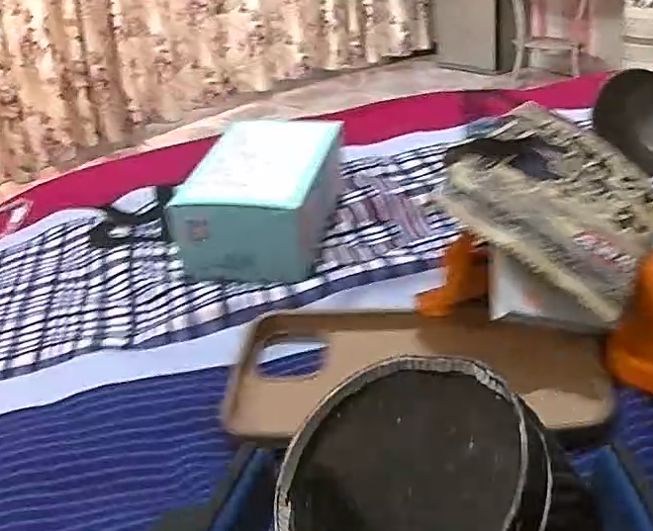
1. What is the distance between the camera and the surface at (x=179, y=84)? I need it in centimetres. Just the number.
243.2
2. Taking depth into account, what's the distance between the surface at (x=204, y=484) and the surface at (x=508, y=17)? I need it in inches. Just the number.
111.7
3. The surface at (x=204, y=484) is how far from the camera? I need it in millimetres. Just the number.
209
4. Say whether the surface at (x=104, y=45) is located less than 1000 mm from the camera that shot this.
no
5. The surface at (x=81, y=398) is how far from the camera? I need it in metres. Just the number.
0.251
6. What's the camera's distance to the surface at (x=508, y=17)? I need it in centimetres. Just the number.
260.9
